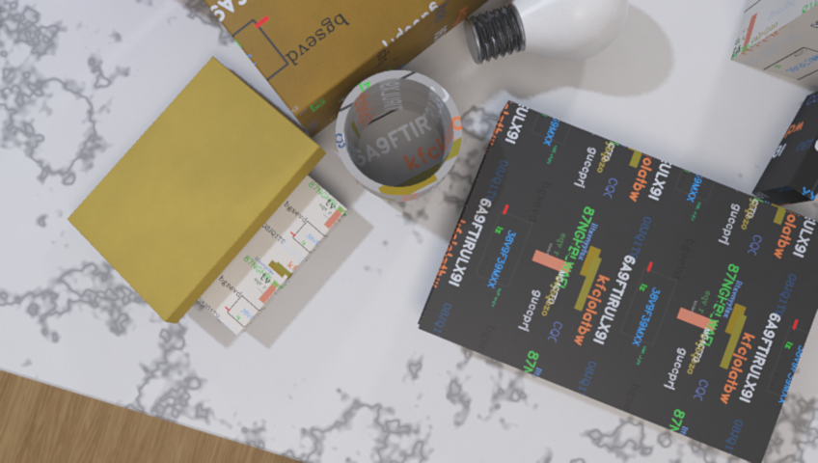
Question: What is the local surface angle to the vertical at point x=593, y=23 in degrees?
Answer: roughly 52°

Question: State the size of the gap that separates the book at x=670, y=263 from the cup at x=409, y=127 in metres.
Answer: roughly 0.015 m

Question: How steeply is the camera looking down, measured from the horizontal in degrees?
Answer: roughly 87°

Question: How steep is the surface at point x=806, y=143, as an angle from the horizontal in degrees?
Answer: roughly 89°

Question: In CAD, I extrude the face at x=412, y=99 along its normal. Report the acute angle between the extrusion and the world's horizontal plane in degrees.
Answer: roughly 3°

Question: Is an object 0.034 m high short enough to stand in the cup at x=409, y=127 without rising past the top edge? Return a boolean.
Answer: true

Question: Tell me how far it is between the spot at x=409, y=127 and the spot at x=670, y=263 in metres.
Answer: roughly 0.158 m

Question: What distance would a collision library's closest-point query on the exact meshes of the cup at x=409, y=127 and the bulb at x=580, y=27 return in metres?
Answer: roughly 0.030 m

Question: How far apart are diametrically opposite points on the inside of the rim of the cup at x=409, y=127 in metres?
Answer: roughly 0.053 m

